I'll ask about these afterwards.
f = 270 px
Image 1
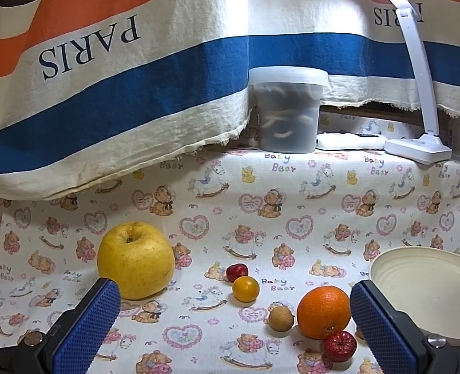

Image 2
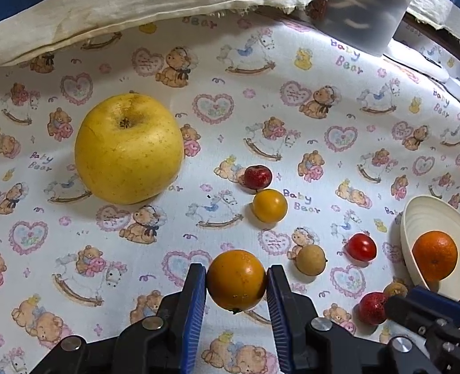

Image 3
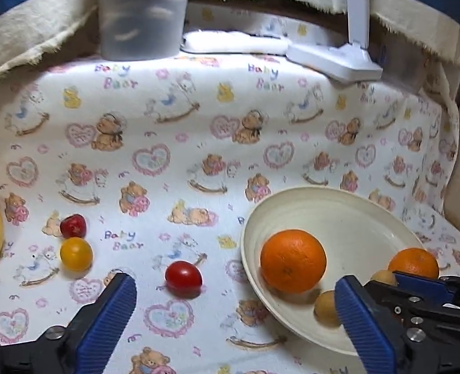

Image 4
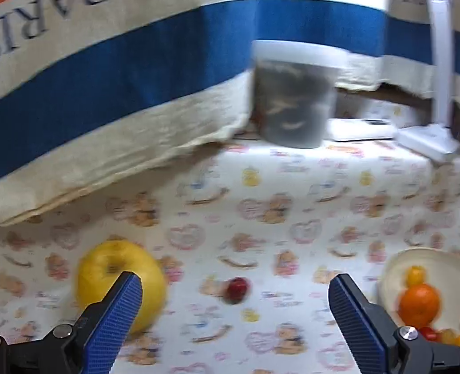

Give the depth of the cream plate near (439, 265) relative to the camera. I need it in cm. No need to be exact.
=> approx. 29cm
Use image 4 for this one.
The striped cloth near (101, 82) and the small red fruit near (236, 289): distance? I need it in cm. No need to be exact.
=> approx. 22cm
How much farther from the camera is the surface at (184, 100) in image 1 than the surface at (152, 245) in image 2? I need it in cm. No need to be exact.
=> 8cm
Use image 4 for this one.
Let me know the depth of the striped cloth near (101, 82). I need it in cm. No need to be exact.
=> approx. 18cm
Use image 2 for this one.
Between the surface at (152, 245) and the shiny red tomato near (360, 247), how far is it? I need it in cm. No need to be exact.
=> approx. 17cm
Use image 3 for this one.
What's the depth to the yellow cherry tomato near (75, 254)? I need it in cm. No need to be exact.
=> approx. 19cm
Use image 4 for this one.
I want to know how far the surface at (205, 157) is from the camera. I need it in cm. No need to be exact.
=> approx. 25cm
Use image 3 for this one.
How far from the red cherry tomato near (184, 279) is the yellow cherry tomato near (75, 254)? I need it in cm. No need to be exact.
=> approx. 9cm
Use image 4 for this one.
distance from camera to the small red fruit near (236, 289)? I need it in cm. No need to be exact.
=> approx. 26cm
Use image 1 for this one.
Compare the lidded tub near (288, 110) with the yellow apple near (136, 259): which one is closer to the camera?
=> the yellow apple
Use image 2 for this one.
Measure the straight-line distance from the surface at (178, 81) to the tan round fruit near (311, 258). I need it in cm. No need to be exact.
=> approx. 18cm
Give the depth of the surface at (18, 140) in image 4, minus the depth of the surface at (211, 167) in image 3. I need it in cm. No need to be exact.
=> -11cm
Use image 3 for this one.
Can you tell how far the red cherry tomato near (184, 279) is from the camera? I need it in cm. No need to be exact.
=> approx. 19cm
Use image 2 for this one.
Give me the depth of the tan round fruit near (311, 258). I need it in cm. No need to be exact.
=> approx. 19cm
